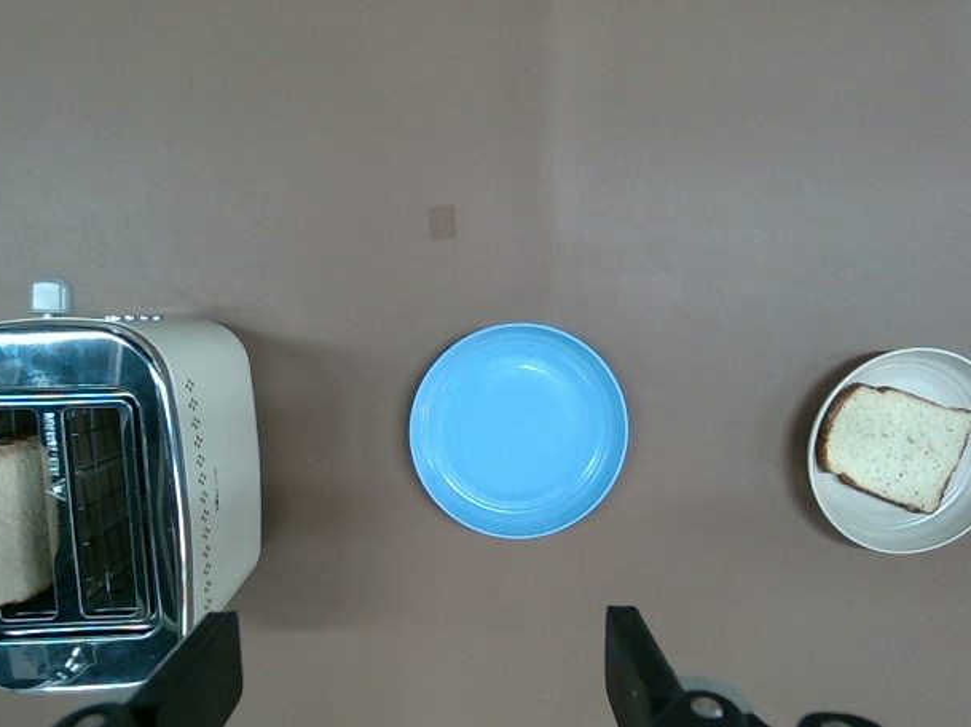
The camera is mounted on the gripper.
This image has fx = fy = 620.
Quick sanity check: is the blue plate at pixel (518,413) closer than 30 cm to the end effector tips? no
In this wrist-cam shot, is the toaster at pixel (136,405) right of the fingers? no
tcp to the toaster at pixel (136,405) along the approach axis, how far 228 mm from the fingertips.
